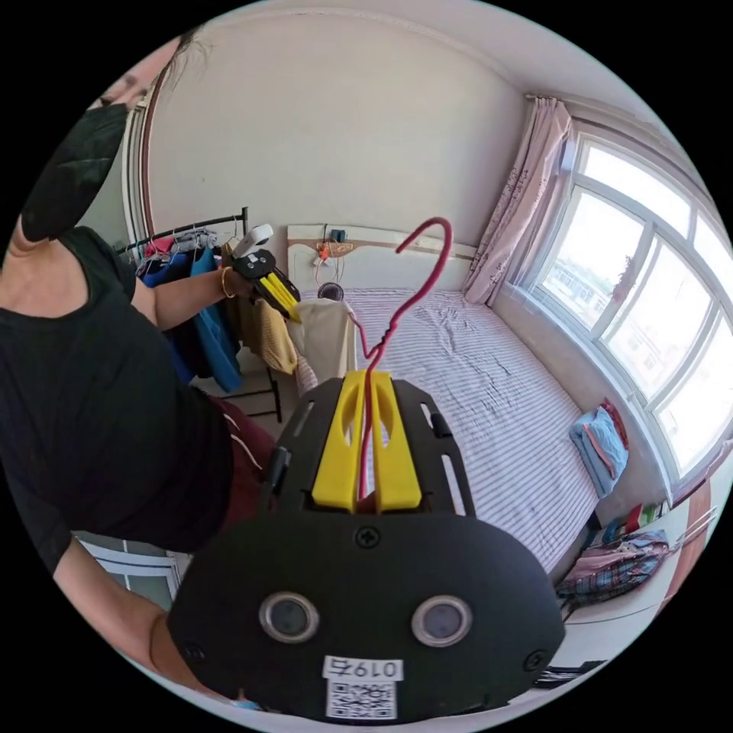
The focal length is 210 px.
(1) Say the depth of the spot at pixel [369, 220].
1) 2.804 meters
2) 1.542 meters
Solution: 2
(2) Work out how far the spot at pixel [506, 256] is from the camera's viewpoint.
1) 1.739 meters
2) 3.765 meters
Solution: 1
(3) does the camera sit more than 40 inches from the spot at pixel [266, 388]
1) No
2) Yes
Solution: 2
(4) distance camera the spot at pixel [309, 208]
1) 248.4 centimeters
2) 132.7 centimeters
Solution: 2
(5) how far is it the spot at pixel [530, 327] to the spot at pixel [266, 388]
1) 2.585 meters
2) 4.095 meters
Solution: 1
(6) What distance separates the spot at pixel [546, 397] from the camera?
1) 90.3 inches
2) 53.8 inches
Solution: 2
